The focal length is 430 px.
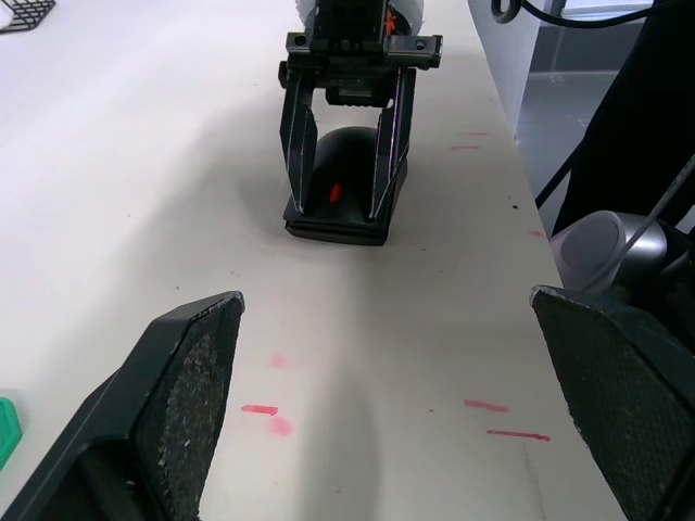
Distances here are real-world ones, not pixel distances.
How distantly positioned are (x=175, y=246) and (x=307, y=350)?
10.8cm

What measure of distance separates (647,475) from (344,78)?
211 mm

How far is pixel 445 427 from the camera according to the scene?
0.162 m

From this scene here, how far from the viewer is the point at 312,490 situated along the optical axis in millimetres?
149

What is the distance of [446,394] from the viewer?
0.562ft

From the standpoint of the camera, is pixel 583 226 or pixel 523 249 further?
pixel 583 226

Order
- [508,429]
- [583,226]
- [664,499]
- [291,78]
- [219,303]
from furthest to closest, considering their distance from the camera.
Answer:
[583,226], [291,78], [508,429], [219,303], [664,499]

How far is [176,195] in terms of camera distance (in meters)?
0.280

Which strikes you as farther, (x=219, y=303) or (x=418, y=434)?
(x=418, y=434)

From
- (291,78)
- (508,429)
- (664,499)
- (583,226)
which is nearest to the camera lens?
(664,499)

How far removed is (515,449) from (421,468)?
0.035 m

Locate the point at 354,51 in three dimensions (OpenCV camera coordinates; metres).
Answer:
(0.004, -0.099, 0.200)

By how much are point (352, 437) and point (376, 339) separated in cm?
4.5

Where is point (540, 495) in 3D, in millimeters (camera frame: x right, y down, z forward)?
(66, 80, 143)

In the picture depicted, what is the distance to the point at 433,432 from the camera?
0.528ft

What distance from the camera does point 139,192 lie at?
287mm

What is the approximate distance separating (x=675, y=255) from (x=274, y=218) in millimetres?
339

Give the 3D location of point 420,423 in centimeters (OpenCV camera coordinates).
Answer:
(2.8, 6.3, 16.4)

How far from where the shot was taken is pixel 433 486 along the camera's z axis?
148 millimetres

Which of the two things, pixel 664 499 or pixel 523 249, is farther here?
pixel 523 249

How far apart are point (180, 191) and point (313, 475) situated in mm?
205

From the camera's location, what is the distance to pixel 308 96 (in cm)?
22.5

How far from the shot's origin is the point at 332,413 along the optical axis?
0.169 m
